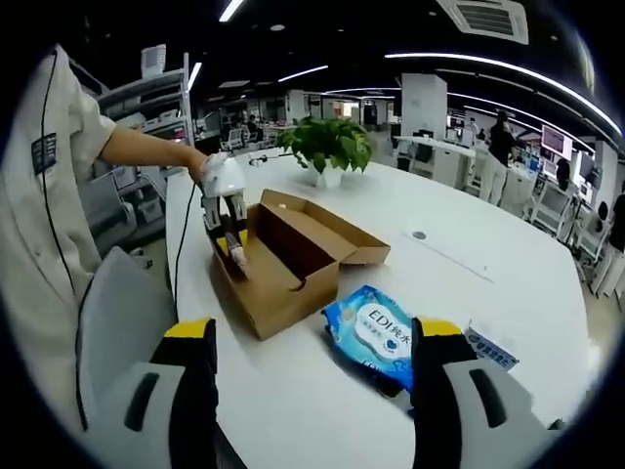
Input: Verify: the point at (233, 82) has smaller depth from the camera than the point at (237, 230). Answer yes or no.
Output: No.
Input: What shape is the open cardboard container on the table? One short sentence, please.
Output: It is a rectangular box with a hinged lid.
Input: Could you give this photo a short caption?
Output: Gripper reaching into a cardboard box
Input: What's the spatial distance between the point at (237, 230) and the point at (329, 294) (mm)? A rough figure will do. Number only.
Output: 220
Input: distance camera the green potted plant near (328, 149)
Give it in mm. A rough figure will do. Number only.
Output: 710
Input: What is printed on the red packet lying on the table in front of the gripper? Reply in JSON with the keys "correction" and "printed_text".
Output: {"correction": "The packet is blue, not red.", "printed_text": "EDI, with some Chinese characters"}
Input: Distance between the green potted plant near (328, 149) and the point at (276, 167) please
Give it in mm. A rough figure will do. Number only.
Output: 544
